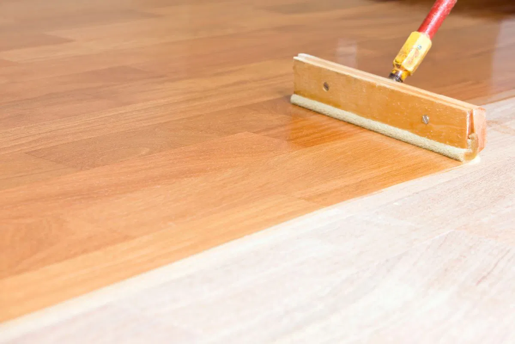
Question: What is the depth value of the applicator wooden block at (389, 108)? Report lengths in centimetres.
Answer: 135.4

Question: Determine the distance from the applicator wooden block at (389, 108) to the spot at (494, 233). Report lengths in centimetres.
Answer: 29.7

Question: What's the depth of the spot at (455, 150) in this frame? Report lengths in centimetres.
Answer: 129.0

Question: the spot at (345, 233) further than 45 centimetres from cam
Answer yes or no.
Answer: Yes

